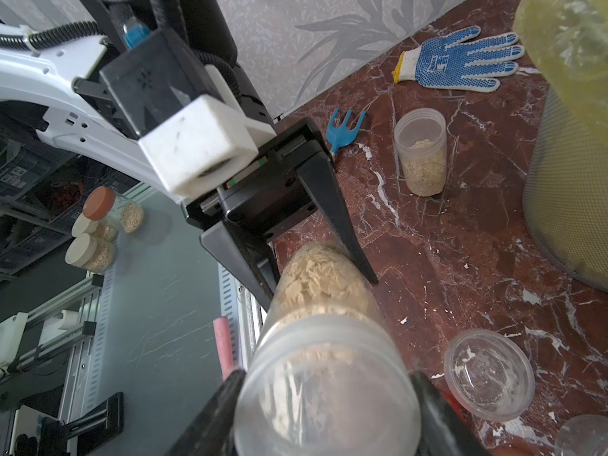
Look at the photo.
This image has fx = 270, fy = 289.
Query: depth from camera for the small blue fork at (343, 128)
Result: Close to 547 millimetres.
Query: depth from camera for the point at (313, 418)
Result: Close to 68 millimetres.
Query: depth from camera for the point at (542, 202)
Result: Close to 279 millimetres.
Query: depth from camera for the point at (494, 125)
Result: Close to 424 millimetres.
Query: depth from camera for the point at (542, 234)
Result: Close to 307 millimetres.
